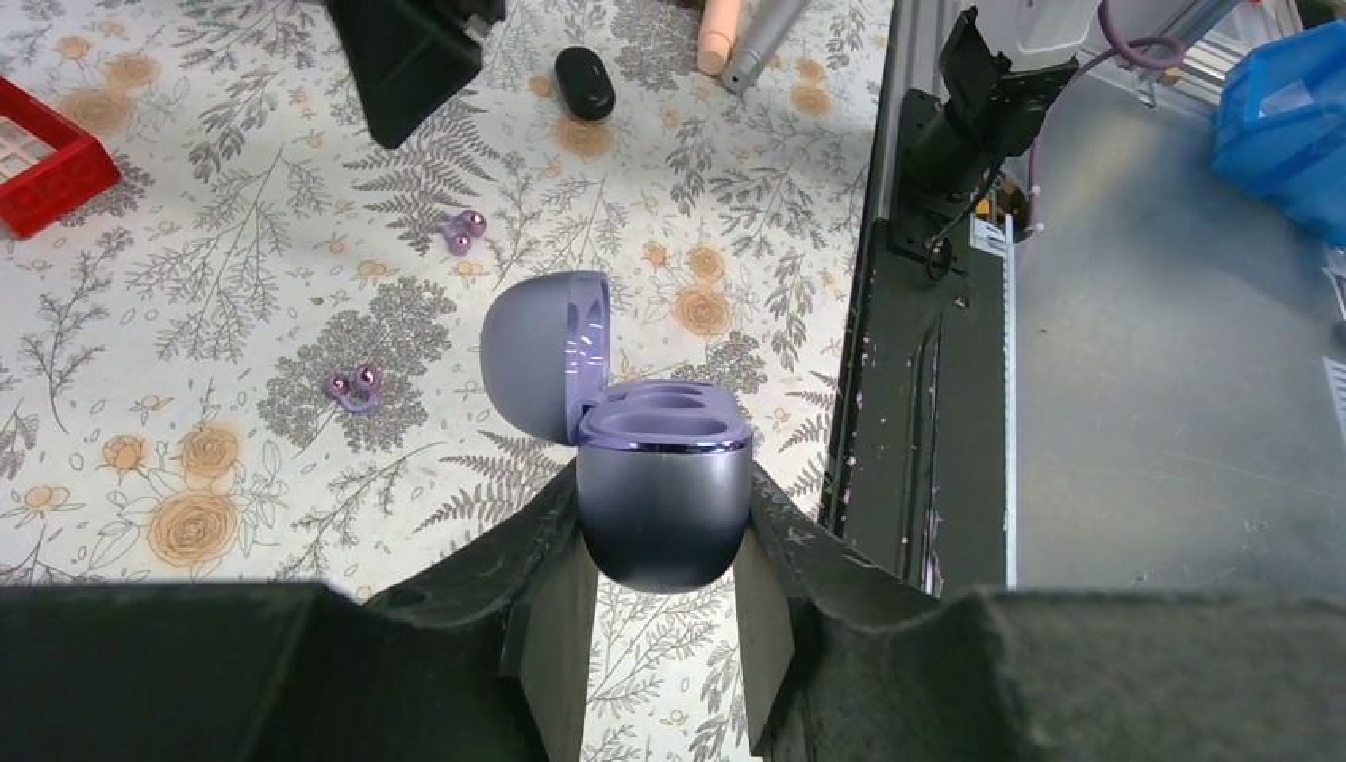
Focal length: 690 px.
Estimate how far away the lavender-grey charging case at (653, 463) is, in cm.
10.5
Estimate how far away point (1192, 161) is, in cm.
72.7
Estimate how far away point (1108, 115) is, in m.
0.723
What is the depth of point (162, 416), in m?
0.367
